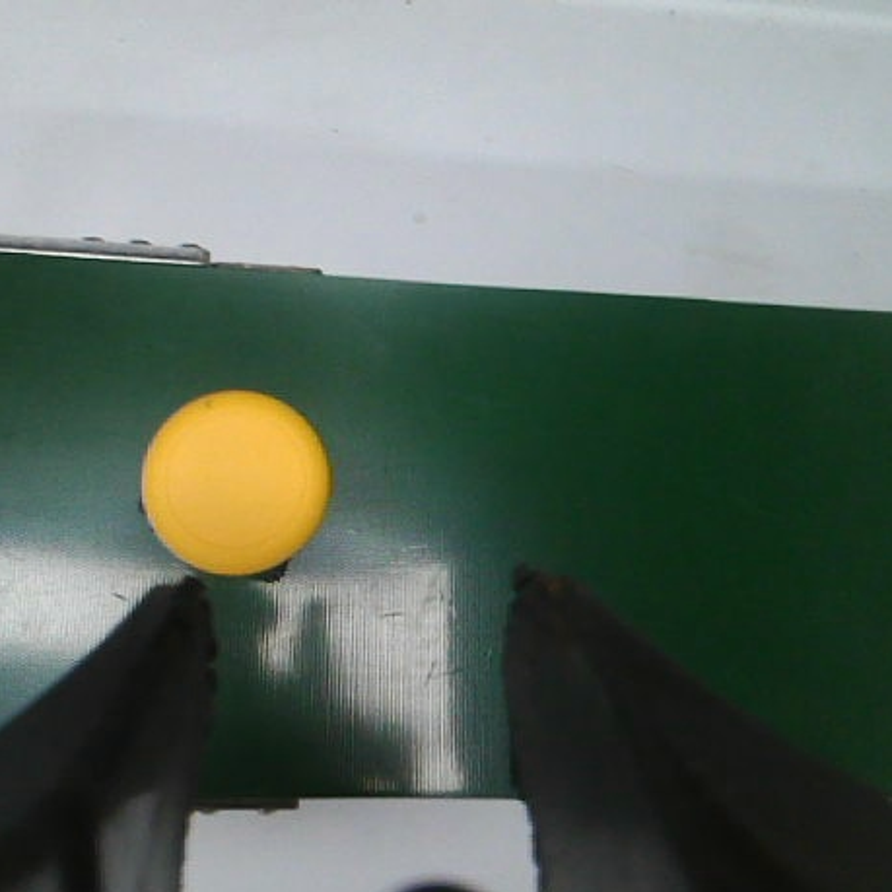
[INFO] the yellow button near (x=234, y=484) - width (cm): 3.8
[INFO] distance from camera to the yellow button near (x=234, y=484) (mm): 188
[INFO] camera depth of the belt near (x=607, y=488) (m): 0.282
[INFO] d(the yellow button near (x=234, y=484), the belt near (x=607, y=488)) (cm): 13.7
